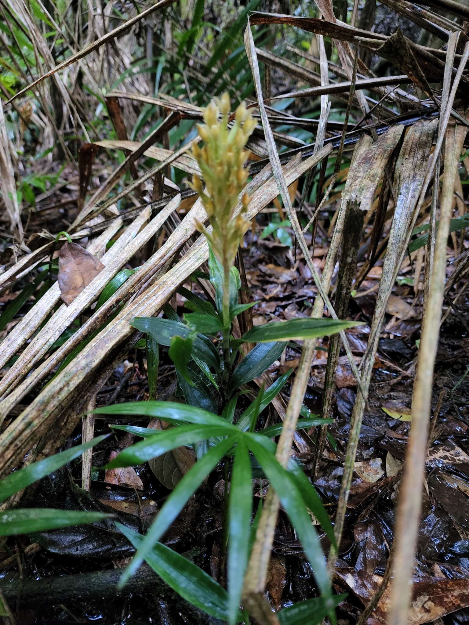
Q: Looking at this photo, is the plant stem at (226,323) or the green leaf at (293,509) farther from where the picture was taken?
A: The plant stem.
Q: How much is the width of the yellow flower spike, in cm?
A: 3.2 centimeters.
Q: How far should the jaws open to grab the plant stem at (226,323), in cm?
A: 0.5 centimeters.
